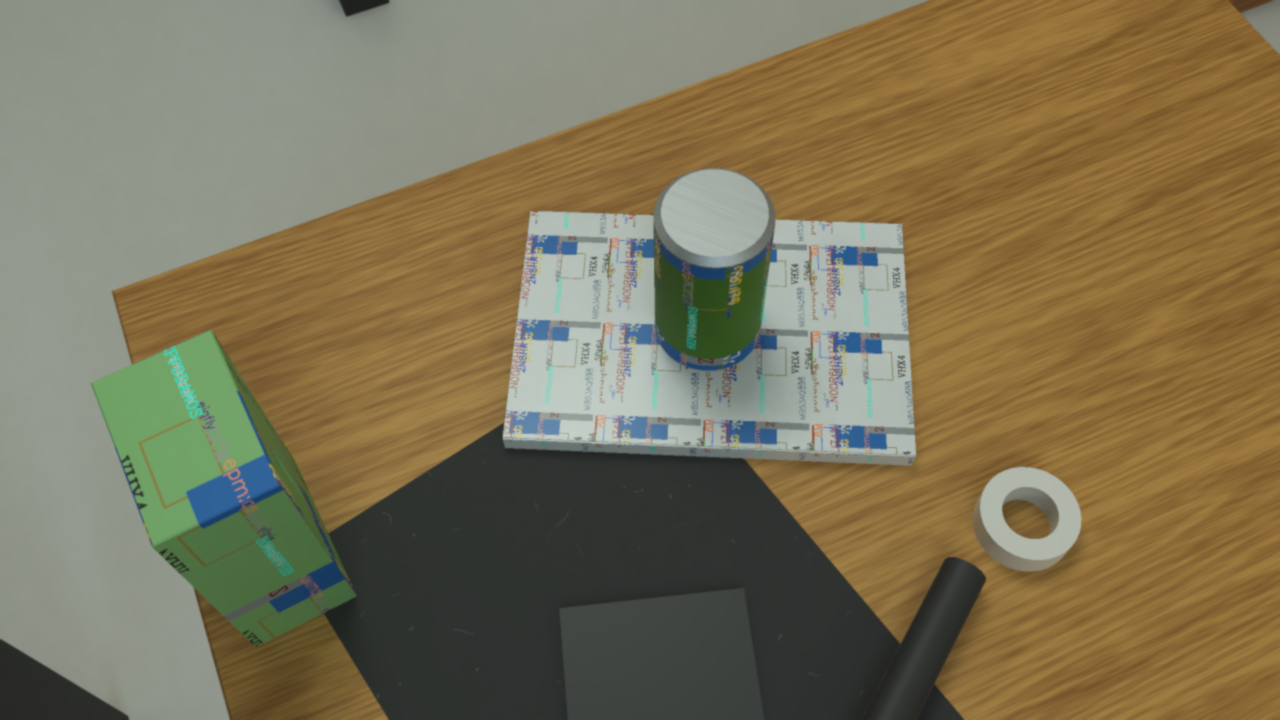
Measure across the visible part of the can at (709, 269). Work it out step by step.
Physical span ~ 6.3 cm
Endpoints: (654, 269), (768, 269)
Span in pixels = 768 - 654 = 114 px
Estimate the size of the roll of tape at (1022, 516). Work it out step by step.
Physical span ~ 5.6 cm
Endpoints: (980, 496), (1073, 542)
Span in pixels = sqrt((1073 - 980)**2 + (542 - 496)**2) = 104 px
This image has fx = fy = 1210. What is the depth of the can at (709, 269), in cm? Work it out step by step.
Distance from the camera = focal length * physical span / span in pixels = 1210 * 6.3 / 114 = 66.9 cm
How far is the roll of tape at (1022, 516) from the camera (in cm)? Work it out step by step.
Distance from the camera = focal length * physical span / span in pixels = 1210 * 5.6 / 104 = 65.2 cm
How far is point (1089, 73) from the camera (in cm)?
87.2
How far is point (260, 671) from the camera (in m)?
0.670
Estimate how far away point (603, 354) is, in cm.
75.0
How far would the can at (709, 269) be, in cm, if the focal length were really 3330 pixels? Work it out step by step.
Distance from the camera = focal length * physical span / span in pixels = 3330 * 6.3 / 114 = 184.0 cm
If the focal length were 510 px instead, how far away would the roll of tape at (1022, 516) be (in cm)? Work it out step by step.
Distance from the camera = focal length * physical span / span in pixels = 510 * 5.6 / 104 = 27.5 cm
